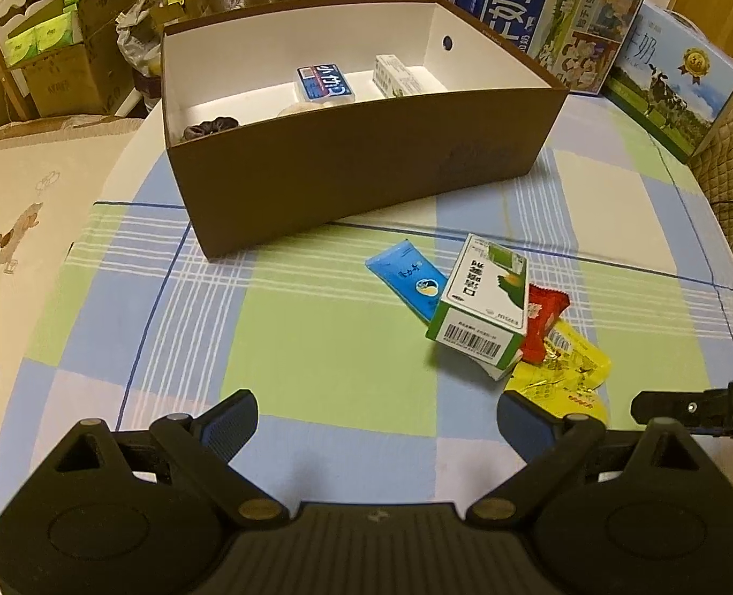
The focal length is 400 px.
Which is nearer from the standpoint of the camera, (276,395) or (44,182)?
(276,395)

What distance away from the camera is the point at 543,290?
0.940 ft

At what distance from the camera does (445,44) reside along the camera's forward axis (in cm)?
43.1

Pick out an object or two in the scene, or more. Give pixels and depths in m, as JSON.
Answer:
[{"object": "desk", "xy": [308, 344], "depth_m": 0.279}, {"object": "red packet", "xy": [543, 317], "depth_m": 0.274}, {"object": "green-and-white carton", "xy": [479, 301], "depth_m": 0.233}, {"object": "blue-and-white pack", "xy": [325, 84], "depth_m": 0.395}, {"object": "brown box", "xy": [356, 173], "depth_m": 0.294}, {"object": "blue sachet", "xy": [407, 280], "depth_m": 0.310}]

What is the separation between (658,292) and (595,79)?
0.39 m

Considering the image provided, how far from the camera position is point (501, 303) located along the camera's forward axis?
23.8 cm

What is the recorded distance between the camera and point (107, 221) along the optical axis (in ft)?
1.05

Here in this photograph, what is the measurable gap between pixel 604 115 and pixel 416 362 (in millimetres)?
530

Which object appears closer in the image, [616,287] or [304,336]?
[304,336]

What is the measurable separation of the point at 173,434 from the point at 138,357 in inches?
8.36

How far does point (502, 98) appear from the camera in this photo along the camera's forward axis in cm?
27.9

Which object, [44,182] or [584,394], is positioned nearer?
[584,394]

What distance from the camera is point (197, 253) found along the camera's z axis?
31.2 cm

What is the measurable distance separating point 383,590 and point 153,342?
27.5cm

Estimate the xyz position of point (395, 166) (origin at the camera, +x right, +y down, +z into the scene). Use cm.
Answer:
(2.2, -10.4, 30.4)

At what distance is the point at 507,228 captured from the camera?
0.35m

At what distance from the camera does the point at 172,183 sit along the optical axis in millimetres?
349

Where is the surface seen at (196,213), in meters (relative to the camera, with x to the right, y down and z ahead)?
(-0.119, -0.059, 0.258)
